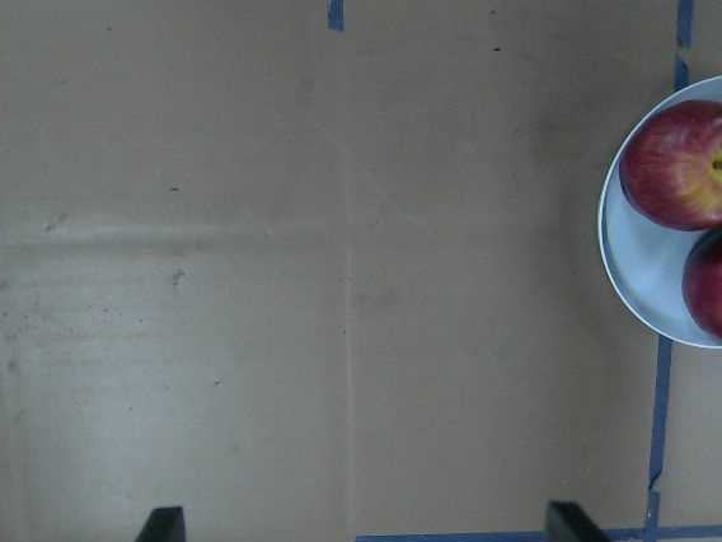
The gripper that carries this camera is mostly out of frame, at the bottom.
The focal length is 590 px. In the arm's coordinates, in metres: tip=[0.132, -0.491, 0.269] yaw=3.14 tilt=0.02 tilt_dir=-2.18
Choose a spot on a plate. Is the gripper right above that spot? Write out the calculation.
Plate: pixel (643, 253)
Where the gripper would land: (333, 354)
Offset right in the picture ≈ 0.217 m
Offset up in the picture ≈ 0.067 m
Picture right, in the arm's axes = (cos(yaw), sin(yaw)) = (cos(3.14), sin(3.14)) = (-1.000, 0.002)
Picture up, in the arm's axes = (-sin(yaw), cos(yaw)) = (-0.002, -1.000)
Move = offset right · picture right + offset up · picture up = 0.217 · (-1.000, 0.002) + 0.067 · (-0.002, -1.000) = (-0.217, -0.067) m
New position = tip + move = (0.132, -0.491) + (-0.217, -0.067) = (-0.085, -0.558) m
Length of the move = √((-0.217)² + (-0.067)²) = 0.227 m
Lined up (within 0.02 m)? 0.227 ≥ 0.02, so no
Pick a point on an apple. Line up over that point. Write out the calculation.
Apple: pixel (673, 158)
Where the gripper would land: (333, 354)
Offset right in the picture ≈ 0.196 m
Offset up in the picture ≈ 0.122 m
Picture right, in the arm's axes = (cos(yaw), sin(yaw)) = (cos(3.14), sin(3.14)) = (-1.000, 0.002)
Picture up, in the arm's axes = (-sin(yaw), cos(yaw)) = (-0.002, -1.000)
Move = offset right · picture right + offset up · picture up = 0.196 · (-1.000, 0.002) + 0.122 · (-0.002, -1.000) = (-0.196, -0.122) m
New position = tip + move = (0.132, -0.491) + (-0.196, -0.122) = (-0.064, -0.613) m
Length of the move = √((-0.196)² + (-0.122)²) = 0.231 m
Lined up already (within 0.02 m)? 0.231 ≥ 0.02, so no
